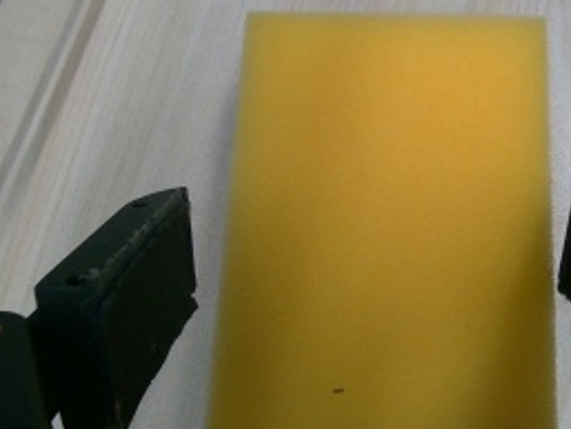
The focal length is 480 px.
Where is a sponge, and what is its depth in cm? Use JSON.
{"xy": [387, 227], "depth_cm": 10.1}
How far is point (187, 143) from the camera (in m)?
0.144
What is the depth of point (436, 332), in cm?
9.6
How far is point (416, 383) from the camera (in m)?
0.094
